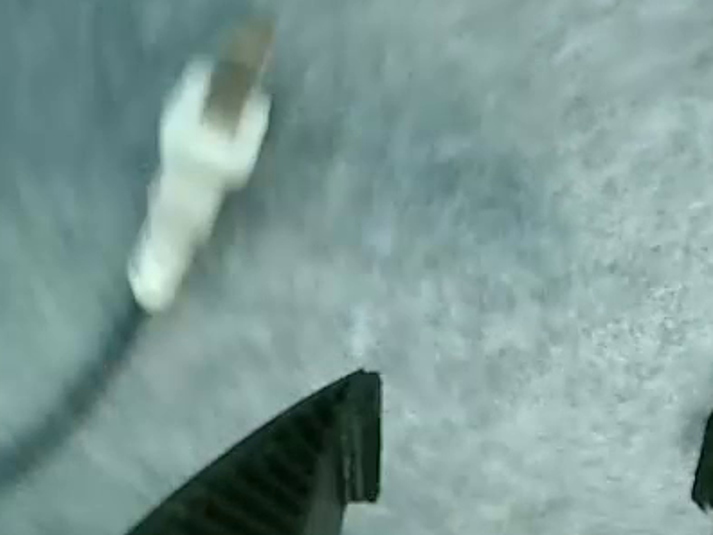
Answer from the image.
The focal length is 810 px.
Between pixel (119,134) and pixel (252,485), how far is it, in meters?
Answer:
0.073 metres
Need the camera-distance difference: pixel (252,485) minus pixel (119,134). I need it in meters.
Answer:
-0.044 metres
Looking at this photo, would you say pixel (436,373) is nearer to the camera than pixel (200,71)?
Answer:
no
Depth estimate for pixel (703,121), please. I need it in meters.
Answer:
0.132 metres
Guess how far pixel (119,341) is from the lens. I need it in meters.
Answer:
0.167 metres
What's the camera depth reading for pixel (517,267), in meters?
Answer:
0.149 metres
